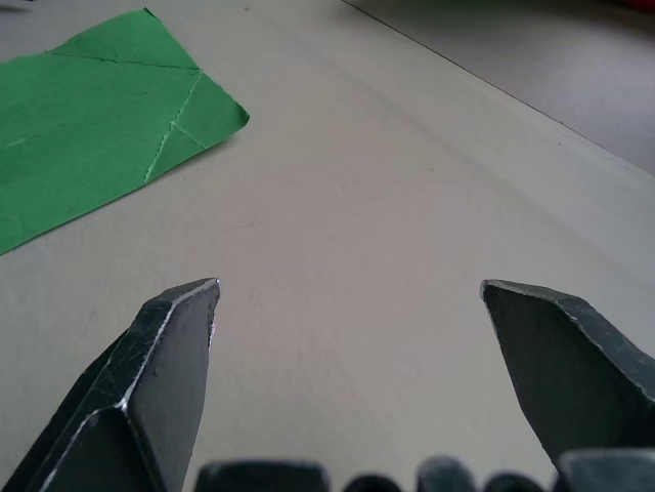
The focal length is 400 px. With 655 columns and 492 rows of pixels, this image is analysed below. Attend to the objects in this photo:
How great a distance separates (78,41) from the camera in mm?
248

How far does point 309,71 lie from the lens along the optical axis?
0.226 metres

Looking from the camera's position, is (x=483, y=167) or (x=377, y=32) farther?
(x=377, y=32)

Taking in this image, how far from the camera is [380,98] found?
212 millimetres

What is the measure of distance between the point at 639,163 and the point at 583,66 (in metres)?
0.075

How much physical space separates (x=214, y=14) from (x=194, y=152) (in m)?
0.127

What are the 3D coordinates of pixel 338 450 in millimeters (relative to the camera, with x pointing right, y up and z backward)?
(3, -62, -120)

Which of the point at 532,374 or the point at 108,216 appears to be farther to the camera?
the point at 108,216

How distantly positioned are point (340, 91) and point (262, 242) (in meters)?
0.102

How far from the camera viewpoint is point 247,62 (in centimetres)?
23.1

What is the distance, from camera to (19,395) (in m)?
0.132

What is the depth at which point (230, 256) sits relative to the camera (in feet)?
0.534

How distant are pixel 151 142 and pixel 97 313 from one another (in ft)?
0.303

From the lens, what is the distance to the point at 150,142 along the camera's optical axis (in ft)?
0.659

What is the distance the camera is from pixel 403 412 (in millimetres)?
125

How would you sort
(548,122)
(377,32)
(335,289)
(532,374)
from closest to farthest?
(532,374) < (335,289) < (548,122) < (377,32)

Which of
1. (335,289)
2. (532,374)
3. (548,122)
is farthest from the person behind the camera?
(548,122)

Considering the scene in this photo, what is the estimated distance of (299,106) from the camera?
209mm

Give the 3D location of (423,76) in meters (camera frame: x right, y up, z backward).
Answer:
(0.053, 0.093, -0.222)

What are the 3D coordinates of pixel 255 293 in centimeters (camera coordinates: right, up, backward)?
(-2.8, -1.9, -15.3)

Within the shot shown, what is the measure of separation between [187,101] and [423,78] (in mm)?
130

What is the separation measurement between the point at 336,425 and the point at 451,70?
19.6 centimetres

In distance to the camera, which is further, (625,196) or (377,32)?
(377,32)
